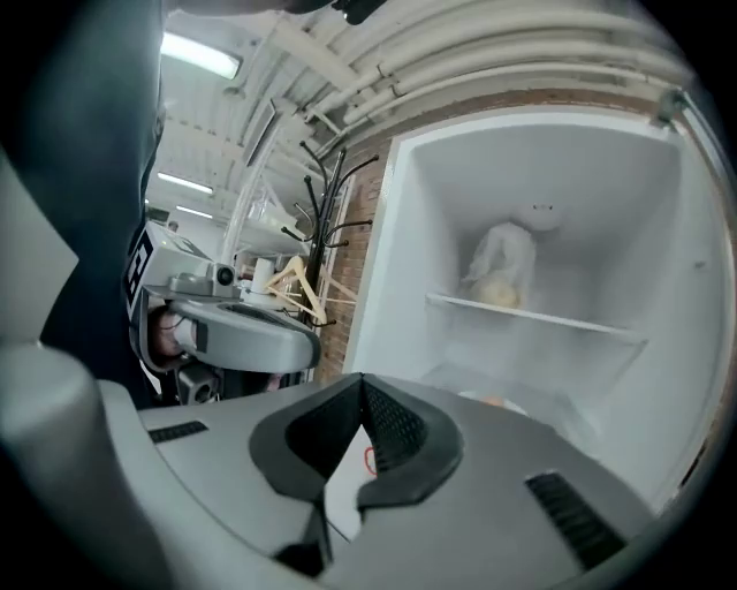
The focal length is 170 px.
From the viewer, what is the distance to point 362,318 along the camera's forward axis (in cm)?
24.3

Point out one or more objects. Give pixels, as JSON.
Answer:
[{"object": "plate", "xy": [492, 402]}]

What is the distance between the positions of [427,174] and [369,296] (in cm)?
24.0

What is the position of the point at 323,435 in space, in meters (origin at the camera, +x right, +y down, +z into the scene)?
(-0.022, 0.069, 0.069)

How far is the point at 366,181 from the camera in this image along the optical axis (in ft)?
3.721

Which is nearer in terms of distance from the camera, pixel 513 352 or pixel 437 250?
pixel 437 250

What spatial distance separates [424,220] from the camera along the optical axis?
0.957 ft

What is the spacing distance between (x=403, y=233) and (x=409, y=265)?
53 mm

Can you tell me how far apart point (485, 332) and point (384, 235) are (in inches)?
18.42

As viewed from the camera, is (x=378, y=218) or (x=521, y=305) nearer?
(x=378, y=218)

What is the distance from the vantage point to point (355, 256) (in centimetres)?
112.4

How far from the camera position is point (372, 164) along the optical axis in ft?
3.689

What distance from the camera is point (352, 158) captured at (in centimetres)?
129.9

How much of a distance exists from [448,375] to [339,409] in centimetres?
55.8

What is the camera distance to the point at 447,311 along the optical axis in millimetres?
468

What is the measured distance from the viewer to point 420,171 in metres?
0.258

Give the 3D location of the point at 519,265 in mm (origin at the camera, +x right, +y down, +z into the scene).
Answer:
(321, -56, 300)

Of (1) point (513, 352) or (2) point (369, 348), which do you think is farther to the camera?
(1) point (513, 352)
